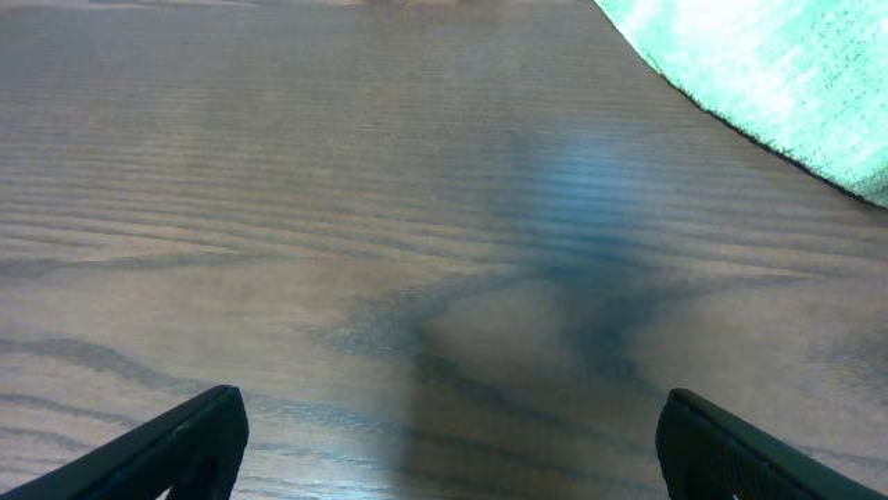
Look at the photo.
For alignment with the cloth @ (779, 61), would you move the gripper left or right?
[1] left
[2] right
2
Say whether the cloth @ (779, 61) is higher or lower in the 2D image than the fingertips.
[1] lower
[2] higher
2
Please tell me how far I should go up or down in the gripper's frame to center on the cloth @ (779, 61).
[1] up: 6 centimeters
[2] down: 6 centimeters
1
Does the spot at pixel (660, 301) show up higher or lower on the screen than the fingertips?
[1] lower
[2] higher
2
